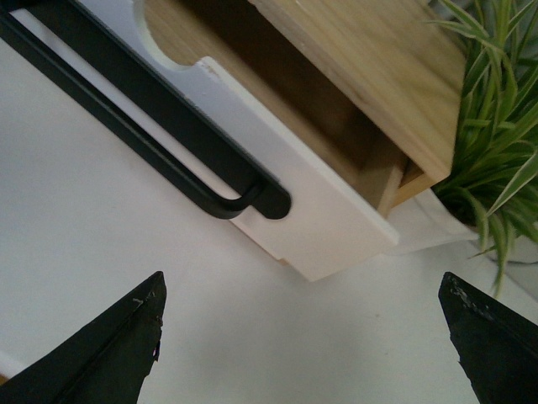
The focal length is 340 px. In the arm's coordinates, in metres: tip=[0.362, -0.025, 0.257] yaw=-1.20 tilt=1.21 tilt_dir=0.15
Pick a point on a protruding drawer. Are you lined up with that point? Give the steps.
Protruding drawer: pixel (324, 223)
Spot straight below the gripper: (132, 381)
Offset right in the picture ≈ 0.053 m
Offset up in the picture ≈ 0.065 m
Picture right, in the arm's axes = (cos(yaw), sin(yaw)) = (cos(-1.20), sin(-1.20)) = (0.362, -0.932)
Picture up, in the arm's axes = (-sin(yaw), cos(yaw)) = (0.932, 0.362)
Move = offset right × picture right + offset up × picture up = 0.053 × (0.362, -0.932) + 0.065 × (0.932, 0.362) = (0.080, -0.026) m
Target = tip + move = (0.362, -0.025) + (0.080, -0.026) = (0.442, -0.051) m
Length of the move = √(0.080² + (-0.026)²) = 0.084 m
Lined up (within 0.02 m)? 0.084 ≥ 0.02, so no
